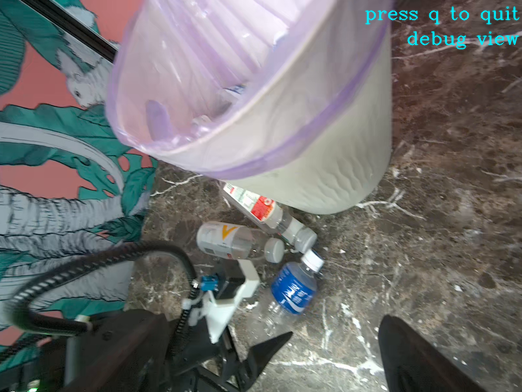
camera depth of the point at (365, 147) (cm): 22
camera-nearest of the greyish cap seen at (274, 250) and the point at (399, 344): point at (399, 344)
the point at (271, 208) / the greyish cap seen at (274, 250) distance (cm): 7
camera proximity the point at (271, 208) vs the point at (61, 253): point at (271, 208)
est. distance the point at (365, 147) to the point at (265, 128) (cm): 14
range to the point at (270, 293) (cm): 41
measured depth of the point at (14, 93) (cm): 56
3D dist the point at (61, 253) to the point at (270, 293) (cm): 59
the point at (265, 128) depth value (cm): 14
